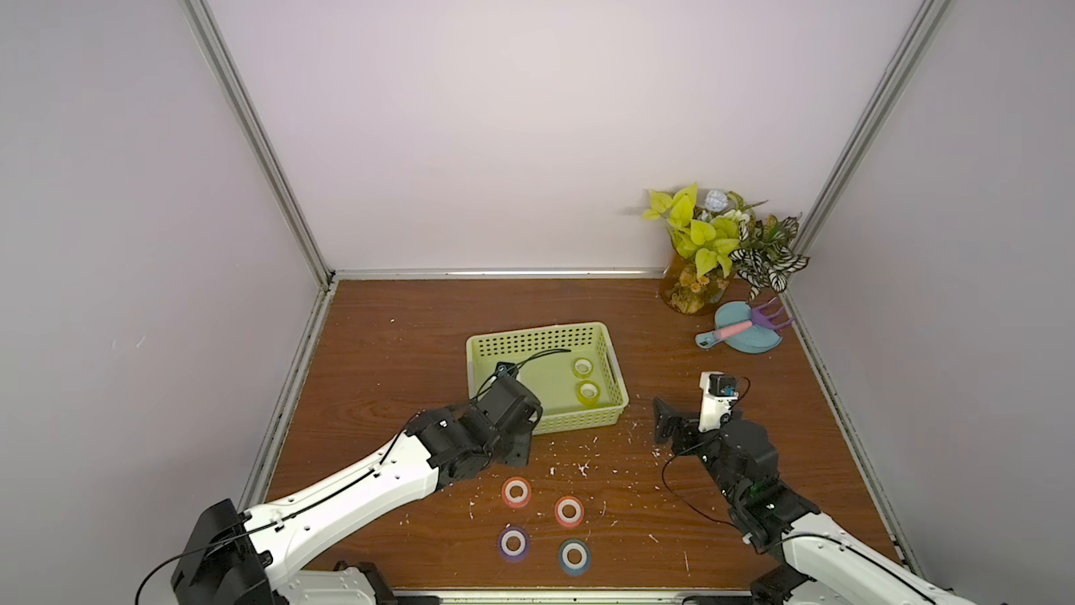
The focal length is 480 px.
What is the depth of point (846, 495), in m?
0.881
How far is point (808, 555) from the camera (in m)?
0.561
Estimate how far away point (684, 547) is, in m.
0.826
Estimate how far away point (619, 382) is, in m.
0.934
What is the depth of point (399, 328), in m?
1.133
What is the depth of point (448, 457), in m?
0.524
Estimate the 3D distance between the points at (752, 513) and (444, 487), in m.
0.397
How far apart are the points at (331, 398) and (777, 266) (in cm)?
92.7
